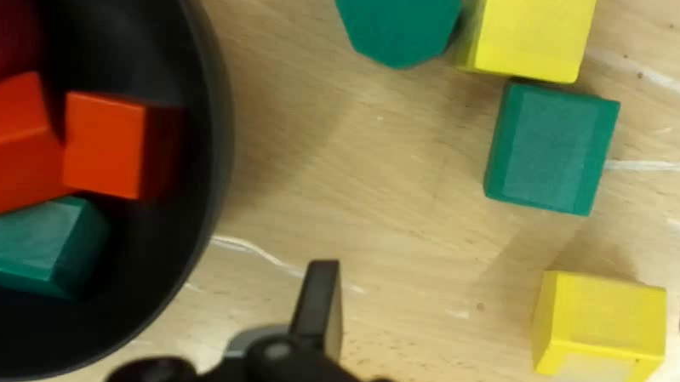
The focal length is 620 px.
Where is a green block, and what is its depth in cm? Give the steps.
Location: (41, 245)
Opposite edges: (17, 289), (62, 198)
Apparent span = √((62 - 17)² + (289 - 198)²) = 102 px
Real span ≈ 3.7 cm
Distance from the camera = focal length · real span / apparent span = 620 · 3.7 / 102 = 22.5 cm
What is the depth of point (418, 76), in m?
0.235
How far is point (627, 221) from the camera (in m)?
0.244
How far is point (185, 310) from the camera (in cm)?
26.9
